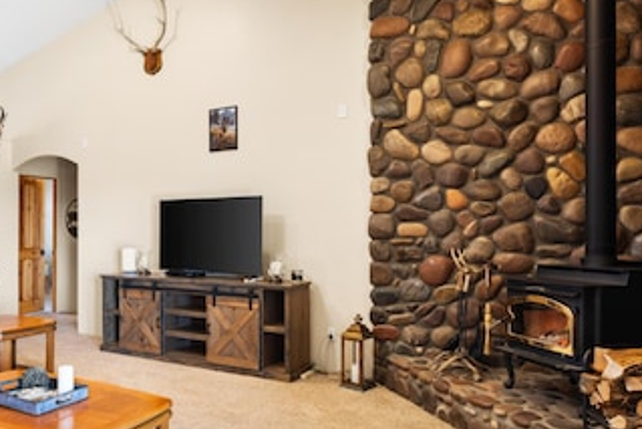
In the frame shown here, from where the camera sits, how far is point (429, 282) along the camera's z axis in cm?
440

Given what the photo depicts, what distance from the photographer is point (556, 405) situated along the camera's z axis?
3.30m

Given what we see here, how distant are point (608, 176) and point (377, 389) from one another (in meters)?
2.06

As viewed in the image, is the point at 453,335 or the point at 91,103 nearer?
the point at 453,335

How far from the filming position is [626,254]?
13.0 feet

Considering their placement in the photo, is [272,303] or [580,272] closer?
[580,272]

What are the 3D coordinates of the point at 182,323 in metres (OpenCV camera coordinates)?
(-1.28, 1.00, 5.03)

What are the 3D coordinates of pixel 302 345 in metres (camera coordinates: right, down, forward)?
(-0.17, 1.06, 4.61)

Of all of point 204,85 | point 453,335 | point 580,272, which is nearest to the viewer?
point 580,272

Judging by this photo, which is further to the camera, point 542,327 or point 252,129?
point 252,129

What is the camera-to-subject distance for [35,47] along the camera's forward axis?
583 centimetres

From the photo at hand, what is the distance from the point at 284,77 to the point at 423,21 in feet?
3.86

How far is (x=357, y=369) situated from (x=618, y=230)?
6.41 ft

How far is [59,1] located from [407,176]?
366 cm

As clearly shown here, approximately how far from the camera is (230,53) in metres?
5.05

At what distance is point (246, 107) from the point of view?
4981mm

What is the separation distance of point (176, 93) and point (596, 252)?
3680 millimetres

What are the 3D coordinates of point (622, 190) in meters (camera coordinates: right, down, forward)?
(1.88, -0.15, 3.97)

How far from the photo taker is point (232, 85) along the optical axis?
504cm

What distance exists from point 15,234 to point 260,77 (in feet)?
11.1

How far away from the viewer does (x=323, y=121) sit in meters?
4.75

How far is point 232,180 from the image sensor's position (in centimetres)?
502

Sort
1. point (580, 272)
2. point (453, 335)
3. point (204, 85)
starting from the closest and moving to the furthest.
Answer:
1. point (580, 272)
2. point (453, 335)
3. point (204, 85)
